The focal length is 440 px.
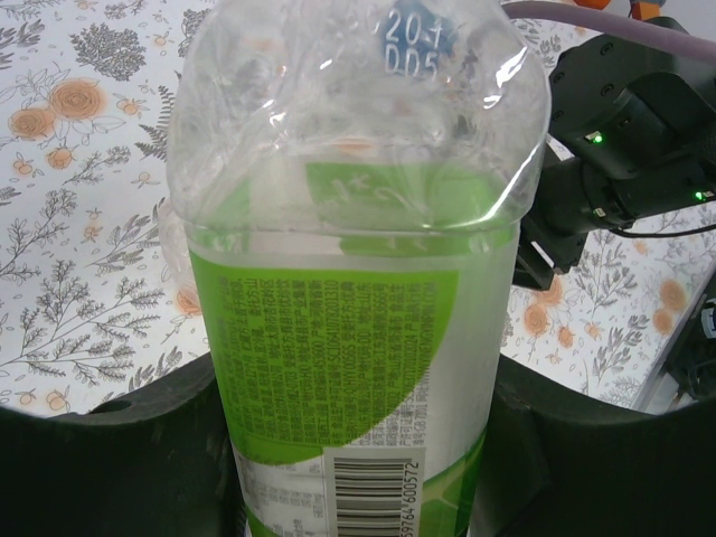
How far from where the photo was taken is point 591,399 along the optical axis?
7.7 cm

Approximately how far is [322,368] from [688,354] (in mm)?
573

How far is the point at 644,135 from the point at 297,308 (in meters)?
0.241

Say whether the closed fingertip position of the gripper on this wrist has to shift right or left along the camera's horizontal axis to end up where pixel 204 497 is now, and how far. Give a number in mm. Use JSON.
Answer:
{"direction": "left", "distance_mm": 29}

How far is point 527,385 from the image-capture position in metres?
0.085

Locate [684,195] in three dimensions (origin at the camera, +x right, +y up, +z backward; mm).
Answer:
(193, 43, -253)

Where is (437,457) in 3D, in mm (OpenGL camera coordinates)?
(14, -32, -74)

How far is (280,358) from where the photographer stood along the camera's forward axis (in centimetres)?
6.7

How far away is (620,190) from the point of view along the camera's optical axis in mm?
276

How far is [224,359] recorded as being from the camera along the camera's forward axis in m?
0.073

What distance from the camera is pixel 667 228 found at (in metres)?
0.547

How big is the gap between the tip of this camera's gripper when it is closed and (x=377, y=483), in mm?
76

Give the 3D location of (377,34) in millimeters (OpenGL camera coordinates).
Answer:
(3, 34, -63)

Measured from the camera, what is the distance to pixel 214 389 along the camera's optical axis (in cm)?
8.7

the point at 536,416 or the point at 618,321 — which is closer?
the point at 536,416

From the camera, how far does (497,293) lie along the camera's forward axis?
0.067 metres

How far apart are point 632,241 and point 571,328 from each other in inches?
6.11

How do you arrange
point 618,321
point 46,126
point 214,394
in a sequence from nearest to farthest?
point 214,394 < point 46,126 < point 618,321

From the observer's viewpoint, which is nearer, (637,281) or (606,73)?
(606,73)

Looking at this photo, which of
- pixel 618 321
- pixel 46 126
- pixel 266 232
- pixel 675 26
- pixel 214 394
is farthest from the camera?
pixel 618 321

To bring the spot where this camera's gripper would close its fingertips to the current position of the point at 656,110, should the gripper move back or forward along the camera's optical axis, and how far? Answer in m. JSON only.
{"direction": "forward", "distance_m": 0.068}

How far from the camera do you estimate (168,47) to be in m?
0.418

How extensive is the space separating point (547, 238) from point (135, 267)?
12.76 inches

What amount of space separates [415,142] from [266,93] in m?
0.024

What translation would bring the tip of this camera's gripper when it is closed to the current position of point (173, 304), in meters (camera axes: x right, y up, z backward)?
(-0.148, -0.010, -0.206)

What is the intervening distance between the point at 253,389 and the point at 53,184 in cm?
37.4

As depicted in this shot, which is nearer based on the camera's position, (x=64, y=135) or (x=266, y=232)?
(x=266, y=232)
